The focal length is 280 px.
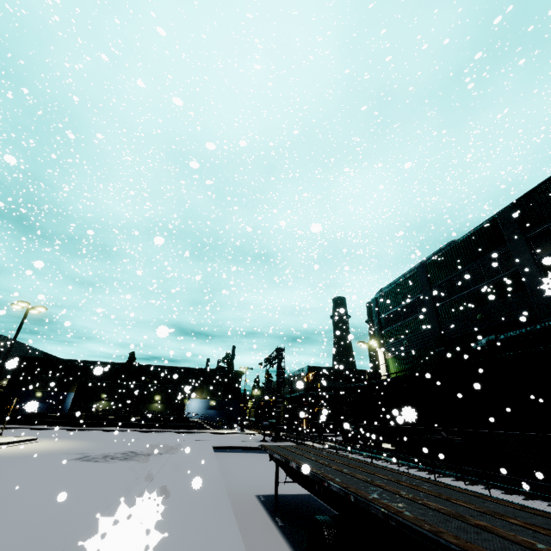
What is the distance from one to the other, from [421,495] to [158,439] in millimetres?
31360

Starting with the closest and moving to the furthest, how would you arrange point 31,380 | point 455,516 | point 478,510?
point 455,516, point 478,510, point 31,380

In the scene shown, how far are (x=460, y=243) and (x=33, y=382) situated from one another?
68083mm

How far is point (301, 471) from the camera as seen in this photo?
19.0 ft

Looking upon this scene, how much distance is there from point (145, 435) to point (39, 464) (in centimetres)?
2298

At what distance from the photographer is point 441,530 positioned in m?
2.82

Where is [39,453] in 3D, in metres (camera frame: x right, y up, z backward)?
(-14.44, -10.86, -16.83)

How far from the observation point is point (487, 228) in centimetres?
1944

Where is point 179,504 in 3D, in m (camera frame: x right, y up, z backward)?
(-2.52, -6.03, -7.24)

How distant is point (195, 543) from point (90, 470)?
10840 mm

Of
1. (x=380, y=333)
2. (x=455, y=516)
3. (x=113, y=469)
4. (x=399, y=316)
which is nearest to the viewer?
(x=455, y=516)

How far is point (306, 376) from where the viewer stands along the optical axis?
47.8 metres

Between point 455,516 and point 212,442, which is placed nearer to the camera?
point 455,516

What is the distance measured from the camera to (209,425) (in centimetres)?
4984

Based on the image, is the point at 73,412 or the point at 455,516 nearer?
the point at 455,516

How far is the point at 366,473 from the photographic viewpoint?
19.3 feet

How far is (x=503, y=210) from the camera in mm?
18297

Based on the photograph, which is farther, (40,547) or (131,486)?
(131,486)

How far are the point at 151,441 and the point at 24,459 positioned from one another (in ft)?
44.4

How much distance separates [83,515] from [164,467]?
5826 mm

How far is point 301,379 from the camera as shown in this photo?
53875mm

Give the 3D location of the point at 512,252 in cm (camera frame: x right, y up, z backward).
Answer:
(1492, 143, -1733)

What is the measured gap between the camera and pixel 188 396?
54031 mm
